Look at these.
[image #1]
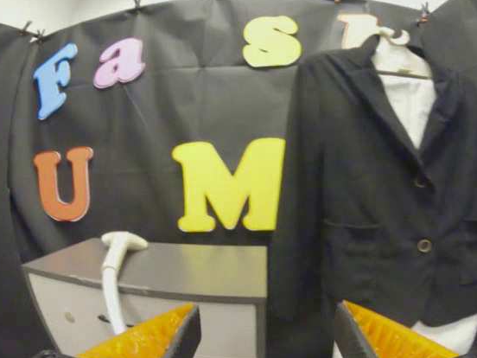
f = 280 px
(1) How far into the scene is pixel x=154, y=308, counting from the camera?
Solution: 14in
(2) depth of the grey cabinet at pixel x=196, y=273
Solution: 18in
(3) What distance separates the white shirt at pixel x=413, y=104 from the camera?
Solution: 15in
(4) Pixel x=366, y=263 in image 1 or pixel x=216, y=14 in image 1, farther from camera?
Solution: pixel x=216, y=14 in image 1
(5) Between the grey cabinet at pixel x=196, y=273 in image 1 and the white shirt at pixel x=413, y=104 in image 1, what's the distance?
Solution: 20in
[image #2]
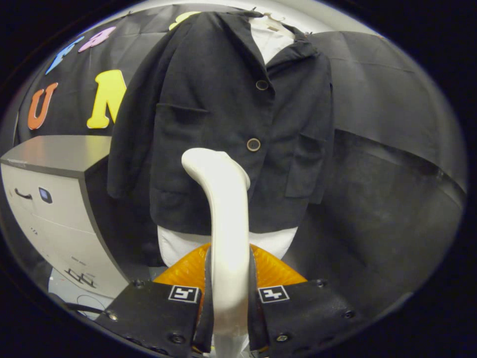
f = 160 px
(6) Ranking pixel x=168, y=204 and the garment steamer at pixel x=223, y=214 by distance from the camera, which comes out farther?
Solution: pixel x=168, y=204
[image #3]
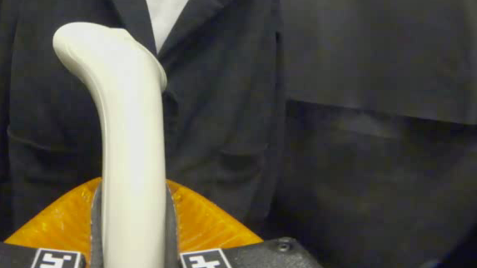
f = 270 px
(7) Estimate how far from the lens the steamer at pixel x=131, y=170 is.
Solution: 4in
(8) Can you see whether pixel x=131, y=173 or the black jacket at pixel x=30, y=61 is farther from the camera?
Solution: the black jacket at pixel x=30, y=61
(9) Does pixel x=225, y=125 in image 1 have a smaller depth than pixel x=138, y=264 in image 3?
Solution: nope
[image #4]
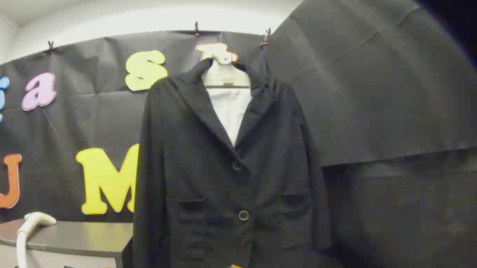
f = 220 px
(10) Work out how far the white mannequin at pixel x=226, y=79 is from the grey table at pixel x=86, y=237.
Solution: 22in
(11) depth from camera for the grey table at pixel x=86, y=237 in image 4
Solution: 15in
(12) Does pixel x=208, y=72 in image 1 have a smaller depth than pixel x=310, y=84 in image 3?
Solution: nope
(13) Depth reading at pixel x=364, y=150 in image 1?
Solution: 15in
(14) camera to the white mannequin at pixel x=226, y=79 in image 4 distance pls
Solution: 22in
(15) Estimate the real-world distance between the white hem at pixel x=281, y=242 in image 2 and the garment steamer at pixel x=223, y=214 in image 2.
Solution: 11in
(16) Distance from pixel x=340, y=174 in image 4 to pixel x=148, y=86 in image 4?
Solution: 30in
